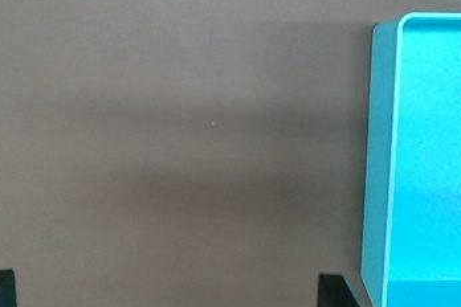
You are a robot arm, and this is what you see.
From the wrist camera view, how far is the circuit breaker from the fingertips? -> not visible
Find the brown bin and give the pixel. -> no brown bin in view
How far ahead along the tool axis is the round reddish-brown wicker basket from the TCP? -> round reddish-brown wicker basket not found
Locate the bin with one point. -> 378,177
